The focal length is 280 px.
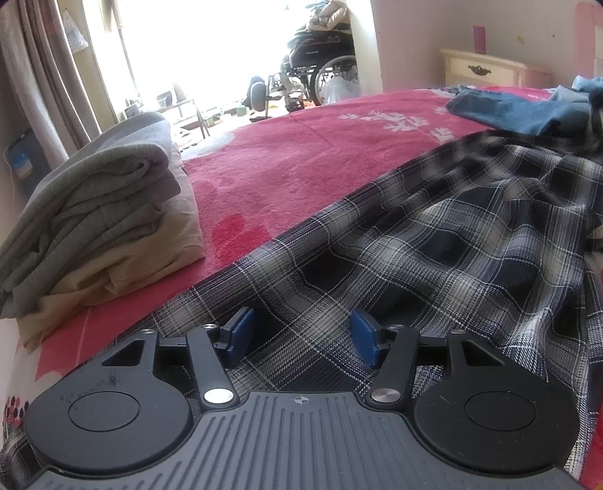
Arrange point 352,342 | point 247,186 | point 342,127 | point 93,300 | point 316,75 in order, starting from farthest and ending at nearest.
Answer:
point 316,75 > point 342,127 > point 247,186 > point 93,300 > point 352,342

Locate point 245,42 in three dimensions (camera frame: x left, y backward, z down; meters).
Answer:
(0.456, -1.812, -1.663)

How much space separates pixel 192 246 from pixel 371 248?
132 millimetres

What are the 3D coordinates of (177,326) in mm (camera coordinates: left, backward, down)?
(76, -158, 47)

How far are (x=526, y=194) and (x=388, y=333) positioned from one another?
0.618 feet

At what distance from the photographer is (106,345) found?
0.158 m

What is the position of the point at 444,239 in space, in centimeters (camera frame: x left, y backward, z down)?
(-9.5, -17.6, -0.7)

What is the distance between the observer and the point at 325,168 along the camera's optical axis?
0.285m

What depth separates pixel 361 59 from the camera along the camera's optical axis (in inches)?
57.44

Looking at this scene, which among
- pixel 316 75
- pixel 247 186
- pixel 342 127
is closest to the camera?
pixel 247 186

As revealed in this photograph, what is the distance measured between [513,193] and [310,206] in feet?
0.568

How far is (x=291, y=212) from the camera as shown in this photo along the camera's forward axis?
241 millimetres

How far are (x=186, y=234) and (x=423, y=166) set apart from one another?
21.9 cm

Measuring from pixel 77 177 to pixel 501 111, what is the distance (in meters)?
0.572

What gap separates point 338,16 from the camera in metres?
1.345

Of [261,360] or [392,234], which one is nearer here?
[261,360]

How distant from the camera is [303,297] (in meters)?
0.170

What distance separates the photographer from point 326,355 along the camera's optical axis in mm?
137

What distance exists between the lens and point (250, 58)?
1.905 meters

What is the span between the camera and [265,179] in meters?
0.285

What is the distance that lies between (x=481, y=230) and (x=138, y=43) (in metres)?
2.584

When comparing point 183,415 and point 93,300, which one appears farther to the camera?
point 93,300

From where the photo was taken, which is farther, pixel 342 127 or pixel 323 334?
pixel 342 127
